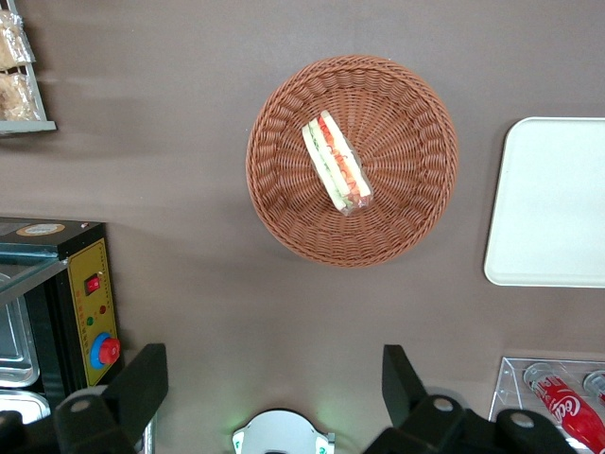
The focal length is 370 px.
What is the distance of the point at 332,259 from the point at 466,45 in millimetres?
355

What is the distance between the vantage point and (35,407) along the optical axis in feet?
1.847

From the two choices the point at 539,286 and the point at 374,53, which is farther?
the point at 539,286

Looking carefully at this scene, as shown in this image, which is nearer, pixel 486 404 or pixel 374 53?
pixel 374 53

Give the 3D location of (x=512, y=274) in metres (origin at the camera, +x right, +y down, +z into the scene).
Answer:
(0.344, 0.071, 0.604)

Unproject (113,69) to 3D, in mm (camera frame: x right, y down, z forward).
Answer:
(-282, -239, 536)

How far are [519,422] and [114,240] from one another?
0.647 meters

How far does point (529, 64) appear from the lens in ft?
1.675

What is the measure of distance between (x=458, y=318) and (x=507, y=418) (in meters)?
0.587

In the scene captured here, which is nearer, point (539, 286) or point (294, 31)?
point (294, 31)

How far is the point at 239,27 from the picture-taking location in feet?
1.683

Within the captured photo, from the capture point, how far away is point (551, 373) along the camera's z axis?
639 mm

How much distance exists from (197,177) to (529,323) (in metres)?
0.614

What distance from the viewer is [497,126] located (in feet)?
1.760

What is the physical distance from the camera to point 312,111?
0.530 metres

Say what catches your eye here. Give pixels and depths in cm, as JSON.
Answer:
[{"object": "triangular sandwich", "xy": [335, 163], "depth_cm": 47.0}, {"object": "round reddish-brown wicker basket", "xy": [284, 189], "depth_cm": 56.6}, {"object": "cream tray", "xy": [553, 203], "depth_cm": 56.6}]

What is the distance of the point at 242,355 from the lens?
2.218ft

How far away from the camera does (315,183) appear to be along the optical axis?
562mm
